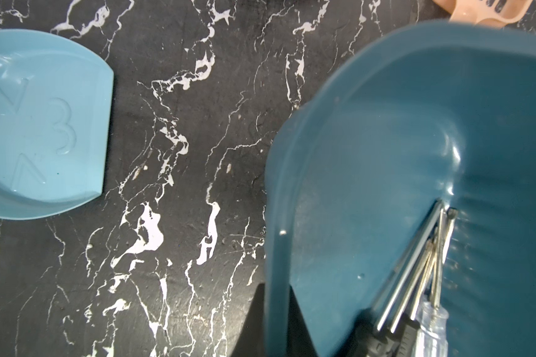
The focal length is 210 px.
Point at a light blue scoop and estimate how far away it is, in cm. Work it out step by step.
Pixel: (48, 79)
Edges: (49, 33), (49, 215)
Apparent span = 215 - 33 = 182 px
Real span ≈ 14.8 cm
Depth = focal length * real span / apparent span = 210 * 14.8 / 182 = 17.1 cm
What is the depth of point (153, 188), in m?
0.19
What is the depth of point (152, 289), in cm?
18.0
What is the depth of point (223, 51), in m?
0.20
